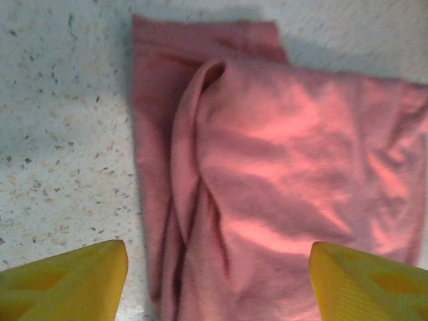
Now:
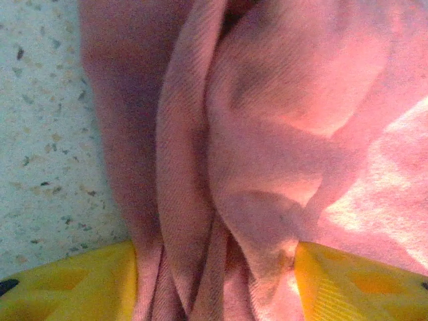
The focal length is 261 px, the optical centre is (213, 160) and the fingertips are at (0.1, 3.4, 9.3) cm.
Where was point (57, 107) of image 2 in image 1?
[114, 126]
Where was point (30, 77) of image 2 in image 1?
[102, 110]
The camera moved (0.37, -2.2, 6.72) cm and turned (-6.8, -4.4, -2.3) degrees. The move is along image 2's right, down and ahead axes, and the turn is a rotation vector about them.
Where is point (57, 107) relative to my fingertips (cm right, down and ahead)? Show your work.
Same point in image 1: (114, 126)
Lens distortion: small
Without the rotation = (114, 126) rotated by (6.8, 4.4, 2.3) degrees = (136, 92)
Shift in x = 136 - 57 = 79 px
Pixels from centre = 136 - 213 = -77 px
Depth = (focal length * move right - pixels from centre * move ahead) / shift = (261 * 0.37 - (-77) * 6.72) / 79 = (96.57 - (-517.44)) / 79 = 614.01 / 79 = 7.8 cm
Right of the camera = (x - centre x) * depth / focal length = (57 - 213) * 7.8 / 261 = -4.7 cm
Down from the camera = (y - centre y) * depth / focal length = (107 - 160) * 7.8 / 261 = -1.6 cm
Offset = (right, down, depth) - fingertips = (-4.7, -1.6, 7.8) - (0.1, 3.4, 9.3) = (-4.8, -5.0, -1.5) cm
Between the fingers? no
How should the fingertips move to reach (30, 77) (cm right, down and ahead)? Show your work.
Same point in image 1: (102, 110)
Lens distortion: small
Without the rotation = (102, 110) rotated by (6.8, 4.4, 2.3) degrees = (125, 75)
Shift in x = 125 - 30 = 95 px
Pixels from centre = 125 - 213 = -88 px
Depth = (focal length * move right - pixels from centre * move ahead) / shift = (261 * 0.37 - (-88) * 6.72) / 95 = (96.57 - (-591.36)) / 95 = 687.93 / 95 = 7.2 cm
Right of the camera = (x - centre x) * depth / focal length = (30 - 213) * 7.2 / 261 = -5.0 cm
Down from the camera = (y - centre y) * depth / focal length = (77 - 160) * 7.2 / 261 = -2.3 cm
Offset = (right, down, depth) - fingertips = (-5.0, -2.3, 7.2) - (0.1, 3.4, 9.3) = (-5.1, -5.7, -2.1) cm
Between the fingers? no
